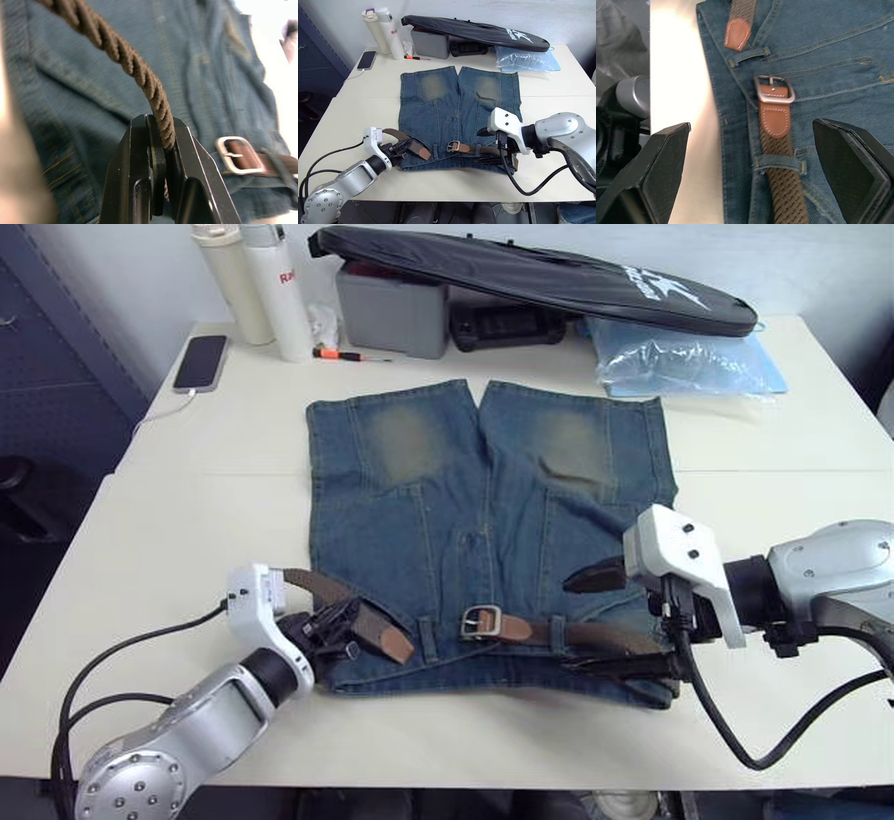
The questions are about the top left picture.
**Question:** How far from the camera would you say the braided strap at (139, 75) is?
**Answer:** 6.1 centimeters

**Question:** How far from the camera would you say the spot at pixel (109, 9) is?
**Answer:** 18.6 centimeters

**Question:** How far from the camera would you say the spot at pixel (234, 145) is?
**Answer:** 20.3 centimeters

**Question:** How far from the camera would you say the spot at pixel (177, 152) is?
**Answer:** 6.4 centimeters

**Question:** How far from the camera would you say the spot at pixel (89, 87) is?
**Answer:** 13.5 centimeters

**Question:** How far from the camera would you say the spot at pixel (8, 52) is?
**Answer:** 11.6 centimeters

